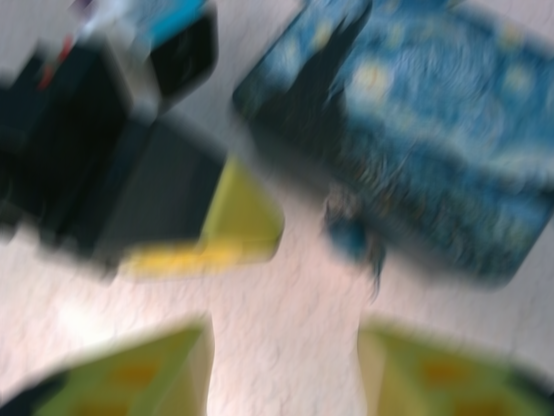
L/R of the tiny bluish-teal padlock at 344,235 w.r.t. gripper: right
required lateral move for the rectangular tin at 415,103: right
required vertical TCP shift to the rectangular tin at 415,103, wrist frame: up by 4.4cm
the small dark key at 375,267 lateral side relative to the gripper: right
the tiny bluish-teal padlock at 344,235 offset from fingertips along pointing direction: 12.0cm
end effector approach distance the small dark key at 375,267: 12.7cm
